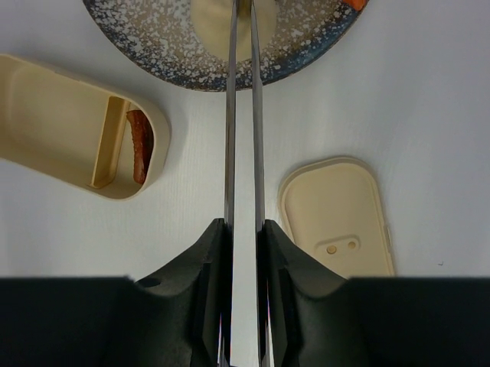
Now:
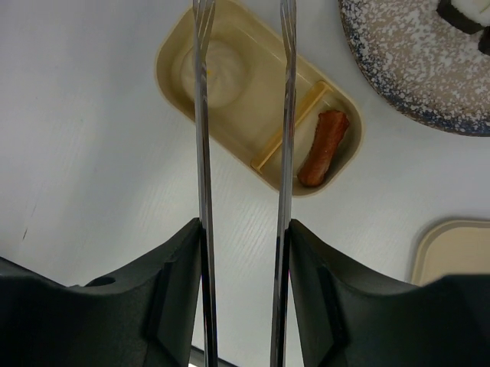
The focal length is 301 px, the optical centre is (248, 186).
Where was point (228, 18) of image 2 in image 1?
[23, 65]
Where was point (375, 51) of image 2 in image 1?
[149, 43]
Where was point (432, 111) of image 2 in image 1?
[221, 75]
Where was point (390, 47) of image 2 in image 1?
[161, 33]
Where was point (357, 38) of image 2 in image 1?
[125, 39]
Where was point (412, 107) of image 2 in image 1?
[200, 80]
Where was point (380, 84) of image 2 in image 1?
[163, 71]
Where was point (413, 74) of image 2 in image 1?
[192, 48]
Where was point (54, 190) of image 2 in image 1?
out of view
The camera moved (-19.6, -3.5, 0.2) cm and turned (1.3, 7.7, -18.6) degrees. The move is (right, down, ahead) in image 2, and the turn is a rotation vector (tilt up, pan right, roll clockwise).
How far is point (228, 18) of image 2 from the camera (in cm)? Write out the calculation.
Same point in image 1: (23, 65)
Lens distortion: small
Without the rotation = (23, 65) rotated by (-1.3, -7.7, 18.6) degrees = (14, -18)
Disparity in x = 14 - 228 = -214 px
Pixels from centre = 14 - 248 = -234 px
Depth = (focal length * move right - pixels from centre * move ahead) / disparity = (301 * (-19.6) - (-234) * 0.2) / (-214) = (-5899.6 - (-46.8)) / (-214) = -5852.8 / (-214) = 27.3 cm
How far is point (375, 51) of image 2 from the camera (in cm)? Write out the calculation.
Same point in image 1: (149, 43)
Lens distortion: small
Without the rotation = (149, 43) rotated by (-1.3, -7.7, 18.6) degrees = (157, 14)
Disparity in x = 157 - 375 = -218 px
Pixels from centre = 157 - 248 = -91 px
Depth = (focal length * move right - pixels from centre * move ahead) / disparity = (301 * (-19.6) - (-91) * 0.2) / (-218) = (-5899.6 - (-18.2)) / (-218) = -5881.4 / (-218) = 27.0 cm
